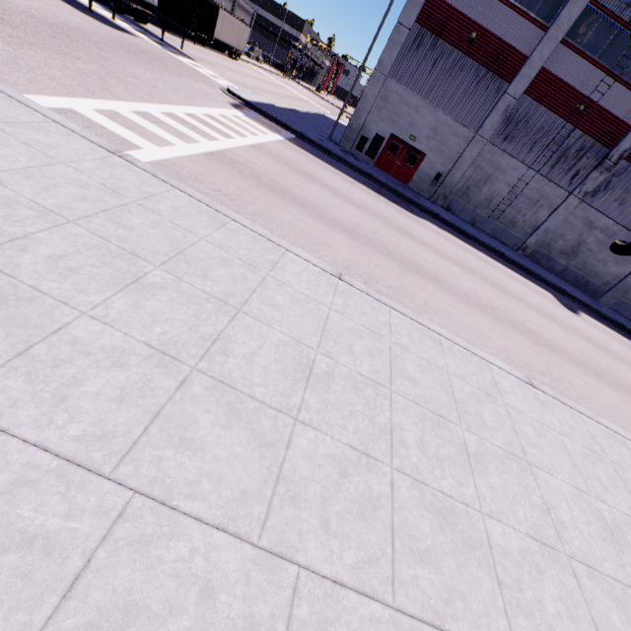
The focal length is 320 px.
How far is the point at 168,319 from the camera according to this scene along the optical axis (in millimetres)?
3740

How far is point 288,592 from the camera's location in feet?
7.75

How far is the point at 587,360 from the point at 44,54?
20.7m

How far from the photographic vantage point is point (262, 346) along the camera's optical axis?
4.13 metres

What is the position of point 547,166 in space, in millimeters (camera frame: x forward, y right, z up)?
(21656, 15938, 10253)

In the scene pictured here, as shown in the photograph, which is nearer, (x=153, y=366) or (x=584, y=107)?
(x=153, y=366)

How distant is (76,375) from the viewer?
2.80 meters

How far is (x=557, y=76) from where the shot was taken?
19250mm

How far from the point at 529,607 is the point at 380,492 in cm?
180

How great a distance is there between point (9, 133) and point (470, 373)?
29.7ft

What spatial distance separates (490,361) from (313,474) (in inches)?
219

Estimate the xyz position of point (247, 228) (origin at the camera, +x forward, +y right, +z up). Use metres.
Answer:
(6.46, -1.38, 1.79)

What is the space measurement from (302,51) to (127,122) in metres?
86.2

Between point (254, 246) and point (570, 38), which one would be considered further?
point (570, 38)

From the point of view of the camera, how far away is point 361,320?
5.79m

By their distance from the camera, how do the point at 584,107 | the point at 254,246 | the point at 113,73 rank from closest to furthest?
the point at 254,246 → the point at 113,73 → the point at 584,107

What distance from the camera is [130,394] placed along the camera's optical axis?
2.89m

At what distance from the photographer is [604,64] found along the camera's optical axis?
61.0 feet

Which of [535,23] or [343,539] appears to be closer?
[343,539]

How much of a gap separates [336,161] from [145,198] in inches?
635

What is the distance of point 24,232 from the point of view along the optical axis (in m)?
3.73

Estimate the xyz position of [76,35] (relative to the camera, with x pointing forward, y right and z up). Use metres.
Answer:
(12.80, -9.70, 11.34)

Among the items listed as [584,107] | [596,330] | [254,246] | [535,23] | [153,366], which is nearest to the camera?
[153,366]
